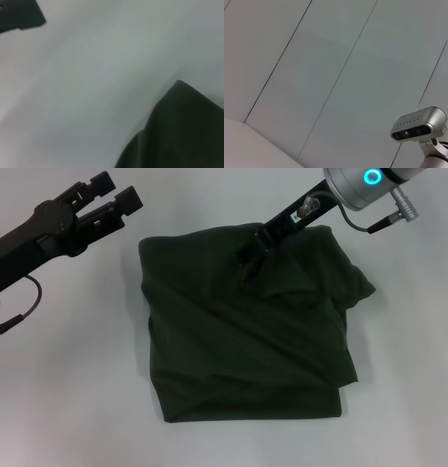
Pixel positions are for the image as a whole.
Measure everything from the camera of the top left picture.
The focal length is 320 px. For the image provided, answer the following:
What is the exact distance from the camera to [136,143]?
317 mm

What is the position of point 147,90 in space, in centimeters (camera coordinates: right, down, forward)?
(4.3, 0.8, 38.0)

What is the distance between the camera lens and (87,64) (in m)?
0.45

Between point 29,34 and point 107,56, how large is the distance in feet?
0.57

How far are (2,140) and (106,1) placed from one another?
0.26m

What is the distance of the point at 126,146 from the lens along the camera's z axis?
32.3 centimetres

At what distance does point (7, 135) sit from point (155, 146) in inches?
9.39

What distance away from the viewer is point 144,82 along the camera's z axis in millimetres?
388

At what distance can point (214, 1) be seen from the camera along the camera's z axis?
405mm

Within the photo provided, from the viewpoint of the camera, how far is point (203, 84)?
14.00 inches

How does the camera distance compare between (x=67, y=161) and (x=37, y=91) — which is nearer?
(x=67, y=161)

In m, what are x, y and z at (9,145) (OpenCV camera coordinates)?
(-0.136, 0.083, 0.433)

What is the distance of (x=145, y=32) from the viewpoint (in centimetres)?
43.2

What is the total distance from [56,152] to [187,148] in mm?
180

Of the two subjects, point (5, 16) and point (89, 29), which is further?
point (89, 29)

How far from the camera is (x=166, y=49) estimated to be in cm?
40.2
